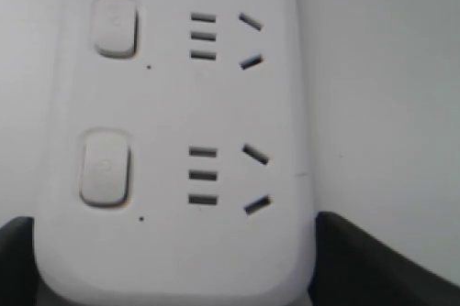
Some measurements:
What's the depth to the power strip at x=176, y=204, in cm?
11.3
